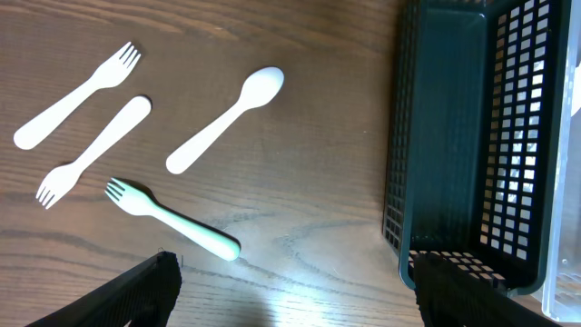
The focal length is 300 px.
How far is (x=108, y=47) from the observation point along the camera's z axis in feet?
1.02

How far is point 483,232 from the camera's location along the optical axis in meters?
0.31

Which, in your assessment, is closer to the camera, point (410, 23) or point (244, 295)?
point (410, 23)

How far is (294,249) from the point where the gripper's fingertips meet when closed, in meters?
0.24

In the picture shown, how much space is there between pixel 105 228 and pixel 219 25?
0.823ft

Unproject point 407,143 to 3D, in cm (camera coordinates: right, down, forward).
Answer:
(10.4, -1.8, 26.9)

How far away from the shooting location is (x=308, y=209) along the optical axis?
1.072ft

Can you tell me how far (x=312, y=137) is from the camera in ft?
1.06

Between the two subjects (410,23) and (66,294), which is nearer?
(410,23)

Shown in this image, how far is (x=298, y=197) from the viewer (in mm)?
326

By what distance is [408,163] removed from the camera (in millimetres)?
257

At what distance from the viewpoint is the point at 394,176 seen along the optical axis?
0.991 feet

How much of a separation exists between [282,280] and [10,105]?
1.131ft

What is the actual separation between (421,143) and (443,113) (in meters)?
0.04

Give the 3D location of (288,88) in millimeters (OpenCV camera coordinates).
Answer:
(-5, -82, 321)

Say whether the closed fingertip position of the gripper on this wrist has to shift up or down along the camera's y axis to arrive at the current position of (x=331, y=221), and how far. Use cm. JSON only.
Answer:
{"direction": "down", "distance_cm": 3.0}

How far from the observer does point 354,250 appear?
0.33 m

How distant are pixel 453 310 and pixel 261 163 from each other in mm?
264

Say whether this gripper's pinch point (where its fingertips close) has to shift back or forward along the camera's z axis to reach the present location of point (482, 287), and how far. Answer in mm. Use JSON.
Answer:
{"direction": "back", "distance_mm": 29}

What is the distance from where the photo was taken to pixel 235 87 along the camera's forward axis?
12.52 inches

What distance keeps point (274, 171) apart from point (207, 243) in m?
0.11

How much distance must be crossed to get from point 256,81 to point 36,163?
25.0 centimetres

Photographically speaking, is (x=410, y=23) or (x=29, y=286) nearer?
(x=410, y=23)

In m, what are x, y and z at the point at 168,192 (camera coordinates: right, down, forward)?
(-0.135, 0.031, 0.319)

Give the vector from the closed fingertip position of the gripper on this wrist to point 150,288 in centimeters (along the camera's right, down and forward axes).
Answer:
(-4.0, 0.2, -1.1)
